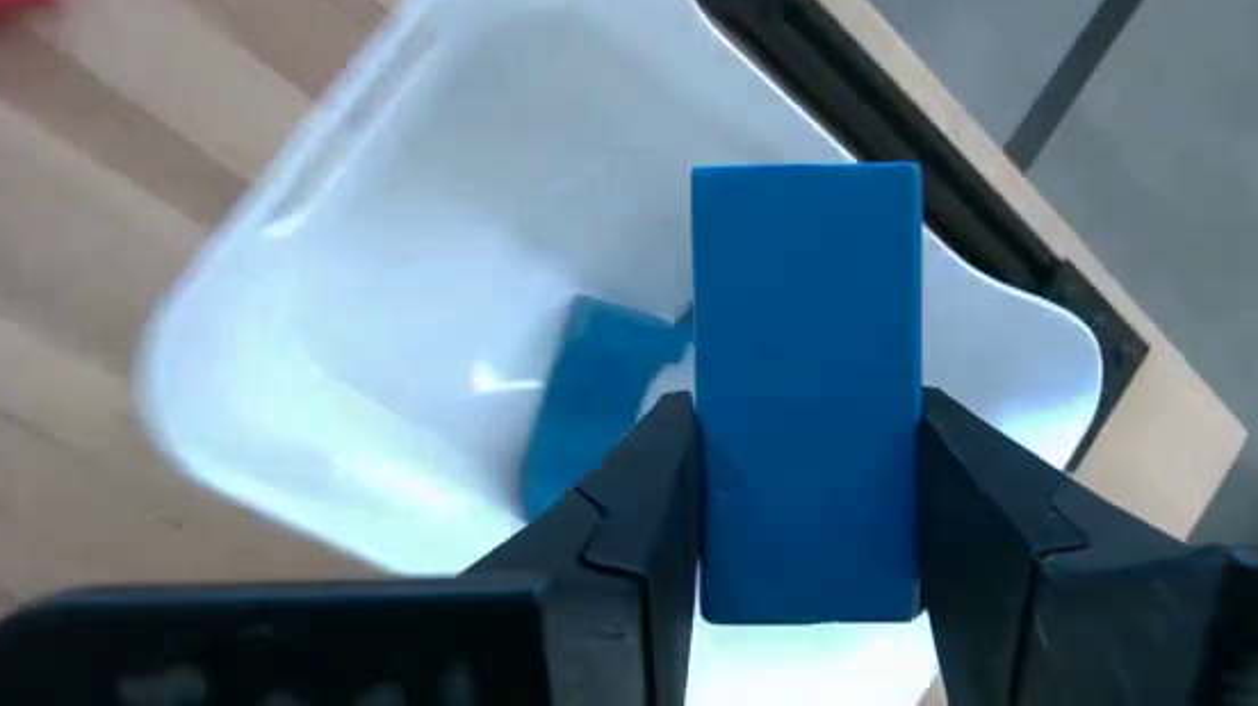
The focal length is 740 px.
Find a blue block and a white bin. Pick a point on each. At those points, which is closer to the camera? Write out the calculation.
Blue block: pixel (805, 228), depth ≈ 9.5 cm
White bin: pixel (470, 194), depth ≈ 21.7 cm
Comparison: 9.5 < 21.7
Closer: blue block
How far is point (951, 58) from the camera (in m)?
1.219
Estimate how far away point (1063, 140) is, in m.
1.349
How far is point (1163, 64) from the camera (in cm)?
142.6
